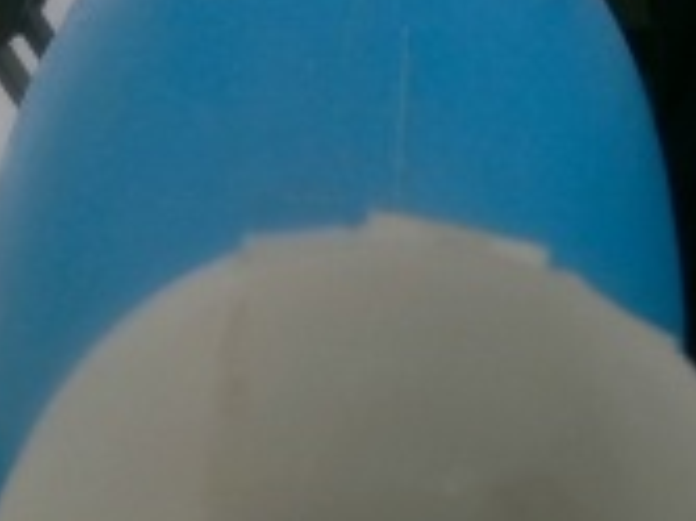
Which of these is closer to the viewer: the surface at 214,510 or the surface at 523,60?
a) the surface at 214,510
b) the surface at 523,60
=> a)
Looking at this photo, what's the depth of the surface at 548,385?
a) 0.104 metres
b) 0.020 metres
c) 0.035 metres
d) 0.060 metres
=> d)
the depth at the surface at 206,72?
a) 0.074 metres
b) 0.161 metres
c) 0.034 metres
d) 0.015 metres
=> a)
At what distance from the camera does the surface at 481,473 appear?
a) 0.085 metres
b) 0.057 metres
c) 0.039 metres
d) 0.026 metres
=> b)
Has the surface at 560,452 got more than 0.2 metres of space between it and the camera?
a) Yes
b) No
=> b)
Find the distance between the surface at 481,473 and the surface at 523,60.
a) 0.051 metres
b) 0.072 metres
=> a)
